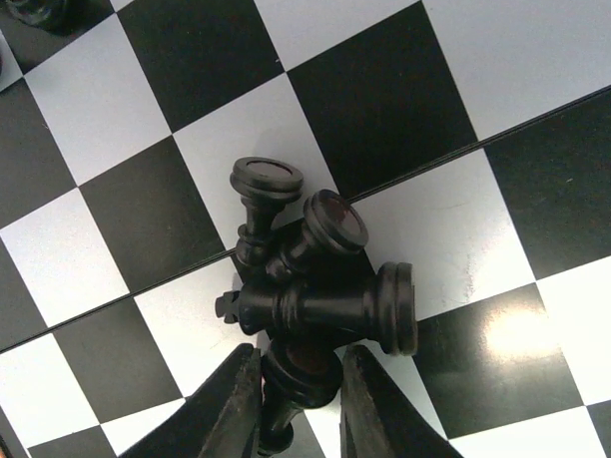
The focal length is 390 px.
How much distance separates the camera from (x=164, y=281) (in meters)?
0.103

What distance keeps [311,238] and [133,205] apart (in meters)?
0.051

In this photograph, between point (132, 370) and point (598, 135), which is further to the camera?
point (132, 370)

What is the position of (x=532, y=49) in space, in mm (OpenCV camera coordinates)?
(45, -36, 78)

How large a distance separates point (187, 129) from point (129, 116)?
0.052 feet

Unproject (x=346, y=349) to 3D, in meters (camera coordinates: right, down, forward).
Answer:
(0.010, 0.029, 0.092)

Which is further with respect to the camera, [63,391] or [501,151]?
[63,391]

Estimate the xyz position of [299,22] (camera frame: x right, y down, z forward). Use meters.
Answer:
(-0.001, -0.045, 0.085)

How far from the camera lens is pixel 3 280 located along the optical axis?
11.3 centimetres

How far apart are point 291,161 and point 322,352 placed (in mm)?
45

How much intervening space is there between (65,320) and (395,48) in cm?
11.4

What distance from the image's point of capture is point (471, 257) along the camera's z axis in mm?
87

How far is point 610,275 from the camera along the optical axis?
3.24 inches

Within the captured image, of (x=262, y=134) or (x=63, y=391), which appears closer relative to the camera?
(x=262, y=134)

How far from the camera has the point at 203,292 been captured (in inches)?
3.99

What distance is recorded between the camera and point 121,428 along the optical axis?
11.5cm

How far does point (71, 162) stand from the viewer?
102 mm

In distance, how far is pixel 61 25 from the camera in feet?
0.312

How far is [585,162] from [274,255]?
68 mm

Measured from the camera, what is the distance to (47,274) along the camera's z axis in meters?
0.110

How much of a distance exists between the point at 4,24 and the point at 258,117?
0.072 m
